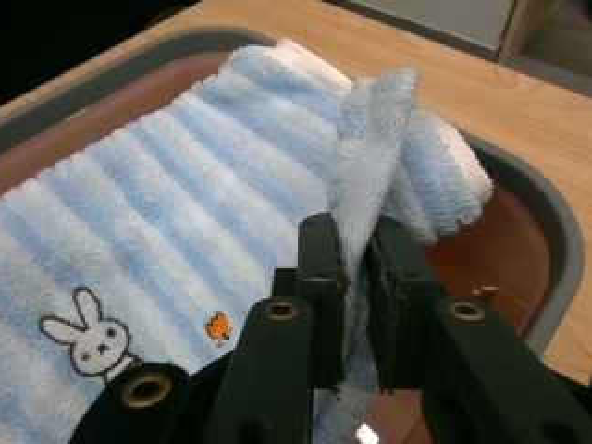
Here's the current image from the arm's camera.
Work out how far point (43, 291) is from the camera's viewpoint. Answer in cm.
12 cm
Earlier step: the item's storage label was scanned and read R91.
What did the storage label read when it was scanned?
R91
Could you figure out which of point (30, 359) and point (489, 121) is farther away?
point (489, 121)
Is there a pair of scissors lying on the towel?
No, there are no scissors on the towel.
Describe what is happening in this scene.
A dark gripper is pinching a fold of a blue and white striped towel. The towel is decorated with a cartoon rabbit and a small orange flower, and it lies over a brown tray with a grey rim. The tray rests on a light wooden surface.
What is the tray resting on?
A light wooden surface
